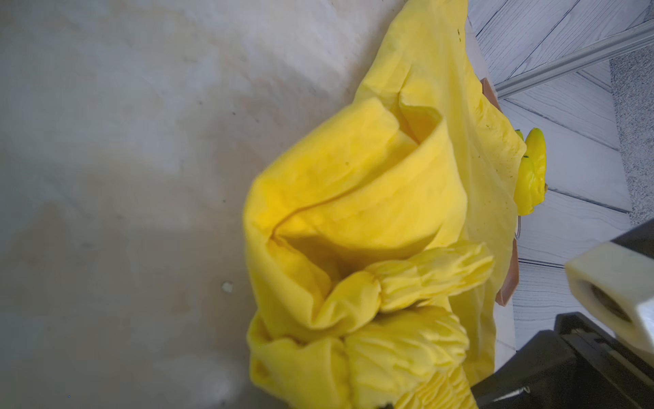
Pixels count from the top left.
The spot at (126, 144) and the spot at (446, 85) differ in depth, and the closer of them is the spot at (126, 144).
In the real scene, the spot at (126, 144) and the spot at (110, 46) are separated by 24 mm, point to point.
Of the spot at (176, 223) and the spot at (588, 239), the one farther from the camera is the spot at (588, 239).
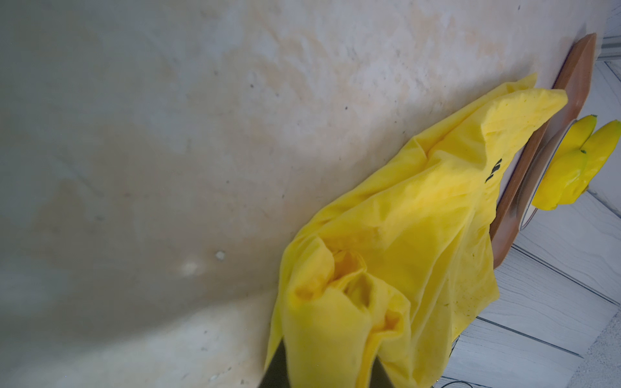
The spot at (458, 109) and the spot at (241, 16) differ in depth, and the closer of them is the spot at (241, 16).
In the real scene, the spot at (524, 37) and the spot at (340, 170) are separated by 232 mm, point to point.
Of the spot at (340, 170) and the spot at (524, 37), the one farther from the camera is the spot at (524, 37).
